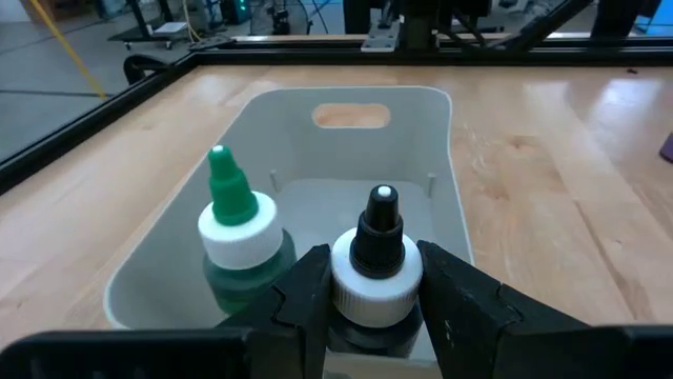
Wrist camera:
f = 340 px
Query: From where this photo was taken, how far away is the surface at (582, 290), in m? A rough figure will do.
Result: around 0.20 metres
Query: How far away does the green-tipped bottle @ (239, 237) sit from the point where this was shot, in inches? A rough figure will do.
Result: around 4 inches
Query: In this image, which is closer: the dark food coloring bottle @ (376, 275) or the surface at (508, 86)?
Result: the dark food coloring bottle @ (376, 275)
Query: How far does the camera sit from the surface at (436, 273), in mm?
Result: around 87 millimetres
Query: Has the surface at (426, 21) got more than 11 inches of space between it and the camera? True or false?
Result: true
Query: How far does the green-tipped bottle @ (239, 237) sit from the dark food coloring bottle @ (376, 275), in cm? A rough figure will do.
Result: around 5 centimetres
